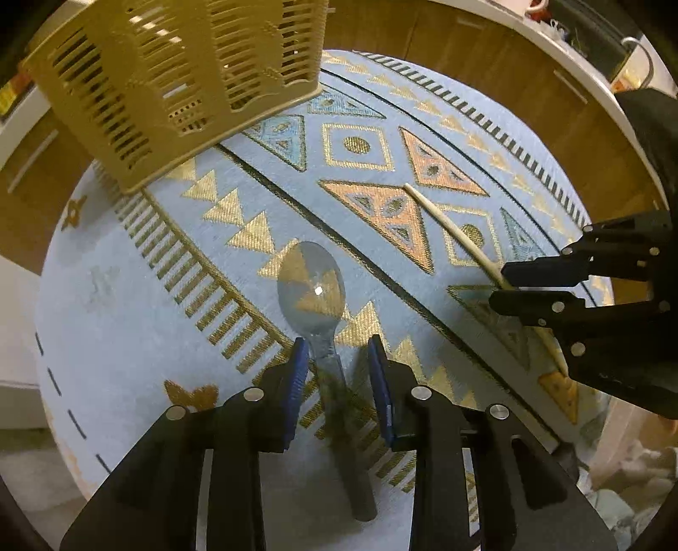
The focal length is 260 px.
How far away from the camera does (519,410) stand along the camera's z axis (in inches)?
5.25

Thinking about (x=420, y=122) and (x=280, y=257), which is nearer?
(x=280, y=257)

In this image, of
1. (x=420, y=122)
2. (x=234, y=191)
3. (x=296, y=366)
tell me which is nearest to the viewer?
(x=296, y=366)

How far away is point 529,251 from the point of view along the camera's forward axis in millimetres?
166

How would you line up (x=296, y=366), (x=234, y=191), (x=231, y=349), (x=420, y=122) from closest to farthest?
(x=296, y=366), (x=231, y=349), (x=234, y=191), (x=420, y=122)

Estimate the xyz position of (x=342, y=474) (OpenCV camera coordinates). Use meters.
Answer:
(0.002, 0.106, 0.116)

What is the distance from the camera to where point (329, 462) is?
0.117 meters

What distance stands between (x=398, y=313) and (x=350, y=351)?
0.035m

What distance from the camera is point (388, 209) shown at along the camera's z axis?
159 millimetres

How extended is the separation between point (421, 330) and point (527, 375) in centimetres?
9.4

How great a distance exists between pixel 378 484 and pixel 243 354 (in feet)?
0.352

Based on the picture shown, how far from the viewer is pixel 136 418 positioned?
109 millimetres

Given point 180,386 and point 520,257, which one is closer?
point 180,386

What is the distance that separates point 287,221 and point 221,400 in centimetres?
10.9

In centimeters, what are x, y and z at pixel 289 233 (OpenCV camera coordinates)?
(-2.9, -2.9, 14.8)

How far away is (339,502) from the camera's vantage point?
0.110 m

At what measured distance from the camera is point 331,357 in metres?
0.133

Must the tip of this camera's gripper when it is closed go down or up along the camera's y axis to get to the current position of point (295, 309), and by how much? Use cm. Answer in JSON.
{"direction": "up", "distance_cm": 2.0}

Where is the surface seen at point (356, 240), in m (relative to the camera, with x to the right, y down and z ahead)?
(0.010, -0.025, 0.151)

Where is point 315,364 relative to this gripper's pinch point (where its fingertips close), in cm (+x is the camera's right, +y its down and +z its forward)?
(-1.2, 0.8, 0.1)

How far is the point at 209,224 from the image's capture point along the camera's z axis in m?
0.145

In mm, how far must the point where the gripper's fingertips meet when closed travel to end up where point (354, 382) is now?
20

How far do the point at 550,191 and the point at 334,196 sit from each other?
0.751 ft

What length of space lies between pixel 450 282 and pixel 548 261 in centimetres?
6.7

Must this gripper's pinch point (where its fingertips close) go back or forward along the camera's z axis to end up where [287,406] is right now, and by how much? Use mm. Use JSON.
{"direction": "back", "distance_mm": 53}

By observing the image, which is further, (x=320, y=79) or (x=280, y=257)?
(x=320, y=79)

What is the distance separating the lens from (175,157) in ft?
0.484
